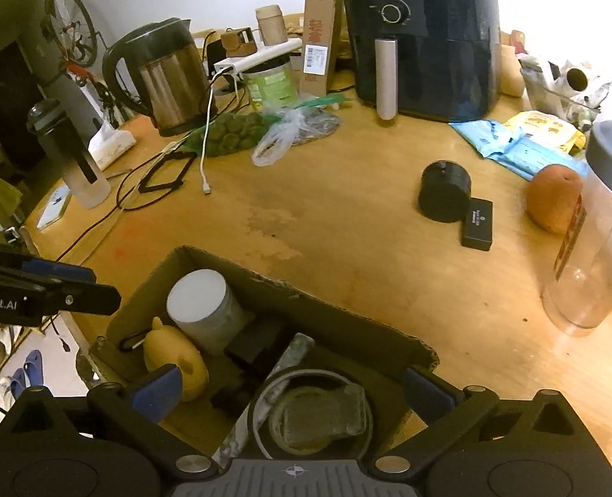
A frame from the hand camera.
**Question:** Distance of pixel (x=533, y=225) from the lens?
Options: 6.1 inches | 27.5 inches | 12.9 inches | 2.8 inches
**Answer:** 12.9 inches

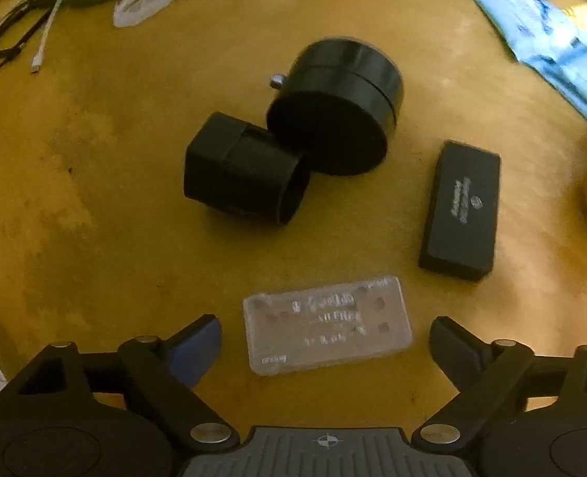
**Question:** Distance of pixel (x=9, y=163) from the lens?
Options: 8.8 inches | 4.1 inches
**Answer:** 8.8 inches

